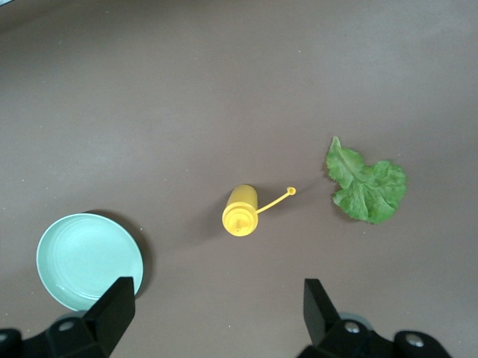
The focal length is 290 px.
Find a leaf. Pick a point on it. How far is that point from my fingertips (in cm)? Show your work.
Where the fingertips would meet: at (221, 285), depth ~ 16.4 cm
Leaf: at (372, 192), depth ~ 49.9 cm
Ahead = object depth - fingertip depth = 49.9 - 16.4 = 33.5 cm
Right of the fingertips ~ 23.8 cm
Down from the fingertips ~ -3.9 cm
Straight-line distance = sqrt(ahead**2 + right**2 + down**2) = sqrt(33.5**2 + 23.8**2 + (-3.9)**2) = 41.3 cm
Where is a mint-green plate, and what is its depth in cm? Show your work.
Location: (85, 251)
Edges: (39, 276), (135, 242)
Span in pixels = sqrt((135 - 39)**2 + (276 - 242)**2) = 102 px
Actual span ~ 19.6 cm
Depth = focal length * actual span / span in pixels = 290 * 19.6 / 102 = 55.7 cm
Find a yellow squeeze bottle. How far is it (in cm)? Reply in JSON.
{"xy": [241, 212], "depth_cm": 37.1}
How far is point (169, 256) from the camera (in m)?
0.544
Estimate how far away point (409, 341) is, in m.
0.095
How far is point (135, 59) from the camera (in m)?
0.488
